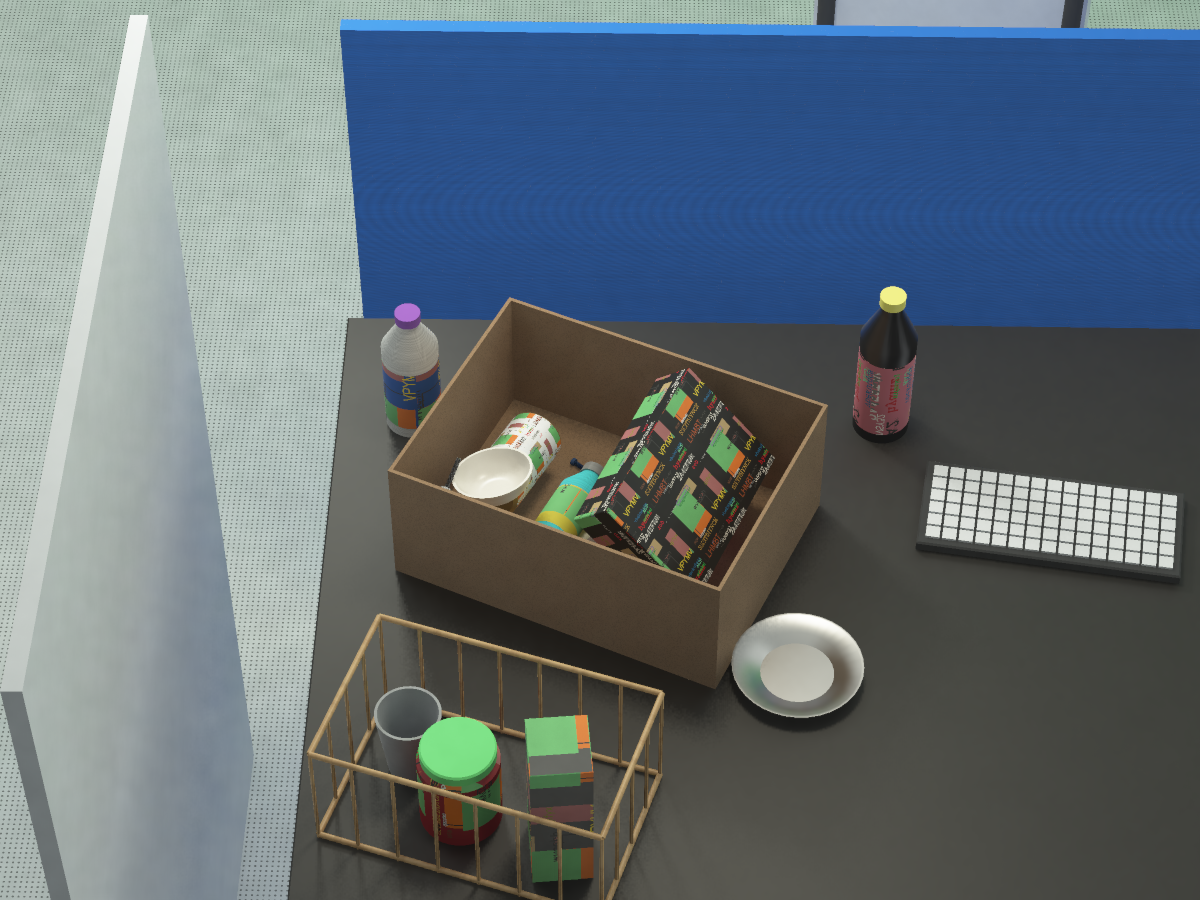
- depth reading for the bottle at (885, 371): 3.43 m
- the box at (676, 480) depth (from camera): 3.29 m
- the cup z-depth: 3.20 m
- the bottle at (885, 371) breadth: 0.06 m
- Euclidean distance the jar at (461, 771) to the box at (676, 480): 0.44 m
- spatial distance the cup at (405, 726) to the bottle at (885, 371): 0.71 m
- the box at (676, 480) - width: 0.16 m
